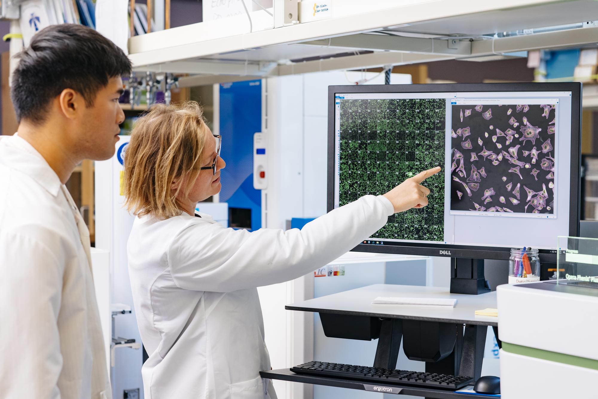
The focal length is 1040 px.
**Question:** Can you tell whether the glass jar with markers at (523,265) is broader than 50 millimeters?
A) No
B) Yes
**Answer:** B)

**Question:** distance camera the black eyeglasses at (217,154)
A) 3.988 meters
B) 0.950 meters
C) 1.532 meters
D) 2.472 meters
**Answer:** D)

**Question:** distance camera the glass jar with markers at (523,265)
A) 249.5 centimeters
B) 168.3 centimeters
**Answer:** A)

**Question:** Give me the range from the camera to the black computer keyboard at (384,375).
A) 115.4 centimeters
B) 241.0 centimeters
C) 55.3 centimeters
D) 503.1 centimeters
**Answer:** B)

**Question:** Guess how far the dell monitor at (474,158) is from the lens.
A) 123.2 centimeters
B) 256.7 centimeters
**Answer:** B)

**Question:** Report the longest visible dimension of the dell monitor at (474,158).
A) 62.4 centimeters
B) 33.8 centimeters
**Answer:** A)

